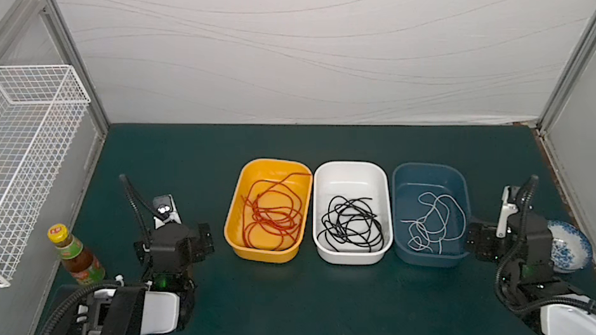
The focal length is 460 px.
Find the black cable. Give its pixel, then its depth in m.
(348, 221), 1.024 m
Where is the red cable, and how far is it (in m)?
(274, 214), 1.056 m
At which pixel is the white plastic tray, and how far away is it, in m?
(353, 200), 1.067 m
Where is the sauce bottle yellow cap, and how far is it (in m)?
(79, 262), 0.856 m
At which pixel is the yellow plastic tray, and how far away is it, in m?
(267, 209), 1.057 m
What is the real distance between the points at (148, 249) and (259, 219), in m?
0.343
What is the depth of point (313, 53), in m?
1.114
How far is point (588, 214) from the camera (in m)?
1.116
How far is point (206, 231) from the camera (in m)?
0.891
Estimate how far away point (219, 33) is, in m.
1.066
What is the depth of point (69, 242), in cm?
81.7
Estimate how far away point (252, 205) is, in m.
1.063
